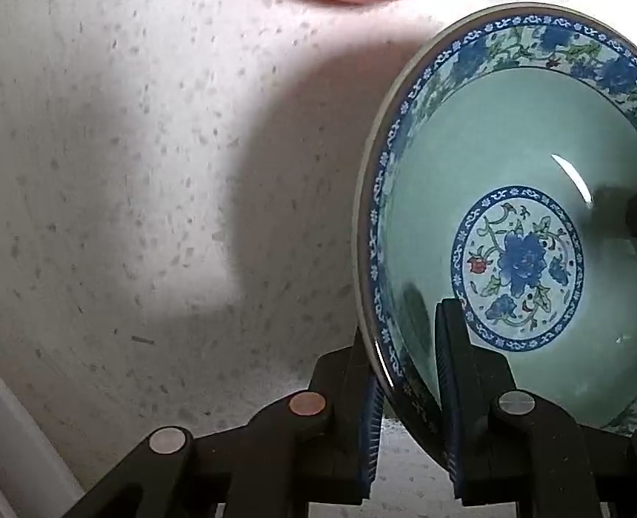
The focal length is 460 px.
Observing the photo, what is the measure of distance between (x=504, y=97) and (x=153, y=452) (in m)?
0.14

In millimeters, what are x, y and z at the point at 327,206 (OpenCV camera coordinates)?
(3, -19, 169)

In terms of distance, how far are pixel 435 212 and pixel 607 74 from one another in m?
0.08

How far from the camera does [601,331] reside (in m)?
0.14

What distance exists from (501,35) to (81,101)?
15.0 centimetres

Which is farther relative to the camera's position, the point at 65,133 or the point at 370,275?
the point at 65,133

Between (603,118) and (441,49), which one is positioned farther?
(603,118)

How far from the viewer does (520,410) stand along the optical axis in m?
0.07

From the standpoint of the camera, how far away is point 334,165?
171mm

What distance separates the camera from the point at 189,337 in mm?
154

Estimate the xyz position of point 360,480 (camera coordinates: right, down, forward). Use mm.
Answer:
(5, 36, 68)

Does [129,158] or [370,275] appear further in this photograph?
[129,158]

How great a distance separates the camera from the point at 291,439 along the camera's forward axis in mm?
71

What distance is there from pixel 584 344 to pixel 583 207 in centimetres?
5.3

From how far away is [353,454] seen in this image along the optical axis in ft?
0.23

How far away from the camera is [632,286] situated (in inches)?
5.58

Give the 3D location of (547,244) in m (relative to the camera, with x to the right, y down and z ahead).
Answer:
(0.081, -0.004, 0.148)

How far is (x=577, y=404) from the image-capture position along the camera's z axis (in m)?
0.14

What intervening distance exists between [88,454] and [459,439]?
136 millimetres

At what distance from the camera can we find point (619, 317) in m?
0.14
